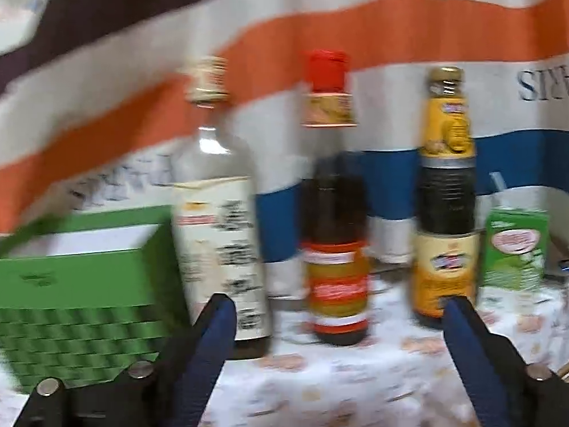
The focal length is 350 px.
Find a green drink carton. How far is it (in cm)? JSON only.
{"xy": [517, 234], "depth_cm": 31.5}
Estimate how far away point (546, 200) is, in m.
0.342
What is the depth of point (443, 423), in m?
0.251
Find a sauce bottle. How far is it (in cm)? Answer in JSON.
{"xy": [333, 195], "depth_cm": 28.0}
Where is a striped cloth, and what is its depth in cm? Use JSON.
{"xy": [70, 12], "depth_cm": 18.4}
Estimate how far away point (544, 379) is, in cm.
6.8
